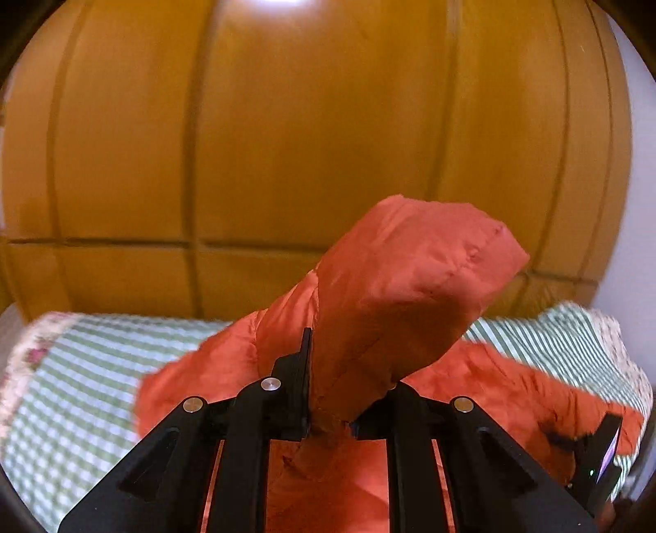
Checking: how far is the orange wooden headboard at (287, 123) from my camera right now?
307 mm
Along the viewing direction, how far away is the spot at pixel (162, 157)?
298 mm
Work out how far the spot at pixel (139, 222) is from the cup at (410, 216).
I can't tell, because I don't see any cup.
